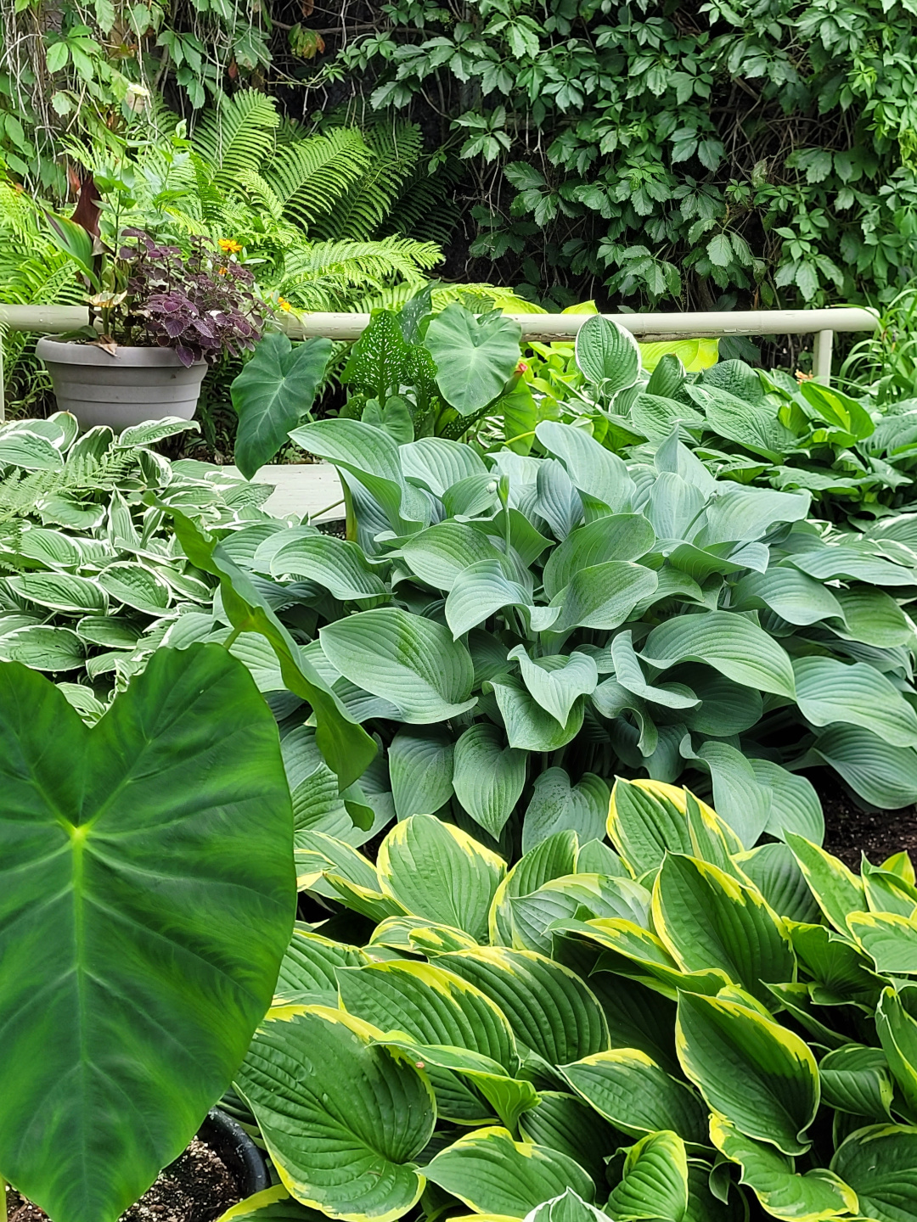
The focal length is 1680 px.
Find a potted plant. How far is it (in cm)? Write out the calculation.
Pixel: (146, 319)
Edges: (107, 422), (192, 236)
Span in pixels = √((192 − 107)² + (422 − 236)²) = 205 px
Real span ≈ 47.6 cm
Distance from the camera = focal length × real span / span in pixels = 1680 × 47.6 / 205 = 390.1 cm
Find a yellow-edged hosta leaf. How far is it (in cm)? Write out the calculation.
Pixel: (749, 1068)
Edges: (683, 994), (810, 1143)
Span in pixels = √((810 − 683)² + (1143 − 994)²) = 196 px
Real span ≈ 22.7 cm
Distance from the camera = focal length × real span / span in pixels = 1680 × 22.7 / 196 = 194.6 cm
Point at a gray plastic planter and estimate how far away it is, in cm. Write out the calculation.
Pixel: (120, 383)
Edges: (47, 371), (199, 392)
Span in pixels = √((199 − 47)² + (392 − 371)²) = 153 px
Real span ≈ 35.9 cm
Distance from the camera = focal length × real span / span in pixels = 1680 × 35.9 / 153 = 394.2 cm
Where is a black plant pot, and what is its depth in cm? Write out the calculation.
Pixel: (236, 1151)
Edges: (208, 1112), (263, 1189)
Span in pixels = √((263 − 208)² + (1189 − 1112)²) = 95 px
Real span ≈ 11.0 cm
Distance from the camera = focal length × real span / span in pixels = 1680 × 11.0 / 95 = 194.5 cm
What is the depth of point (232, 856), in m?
1.620
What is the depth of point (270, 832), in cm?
162.2
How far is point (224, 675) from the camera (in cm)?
163.0
